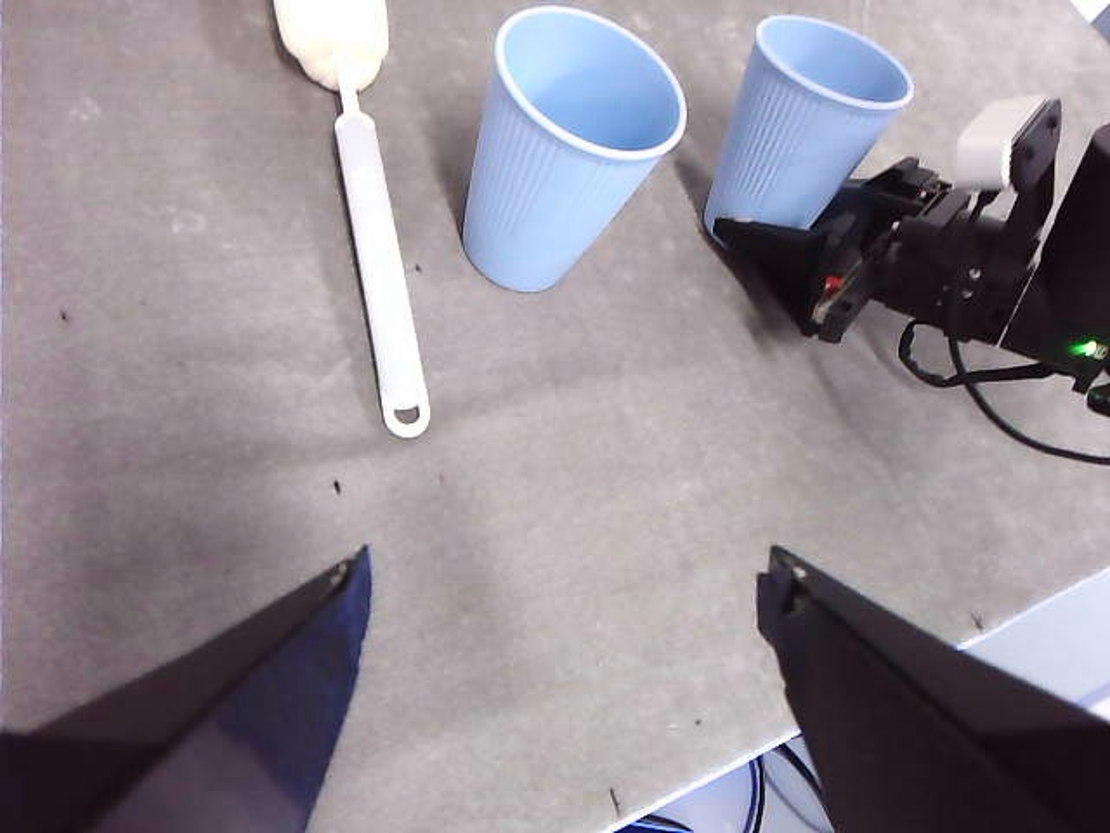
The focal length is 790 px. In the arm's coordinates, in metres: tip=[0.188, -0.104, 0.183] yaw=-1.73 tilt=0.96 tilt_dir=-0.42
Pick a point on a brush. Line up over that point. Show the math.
Brush: at (373, 261)
Going straight down, the gripper lands at: (392, 750)
Error right in the image ≈ -0.035 m
Error up in the image ≈ 0.196 m
Image right, in the arm's axes = (cos(yaw), sin(yaw)) = (cos(-1.73), sin(-1.73)) = (-0.159, -0.987)
Image up, in the arm's axes = (-sin(yaw), cos(yaw)) = (0.987, -0.159)
Move = error right × image right + error up × image up = -0.035 × (-0.159, -0.987) + 0.196 × (0.987, -0.159) = (0.199, 0.003) m
Goal = tip + move = (0.188, -0.104) + (0.199, 0.003) = (0.387, -0.101) m
Length of the move = √(0.199² + 0.003²) = 0.199 m
Lined up already (within 0.02 m)? 0.199 ≥ 0.02, so no
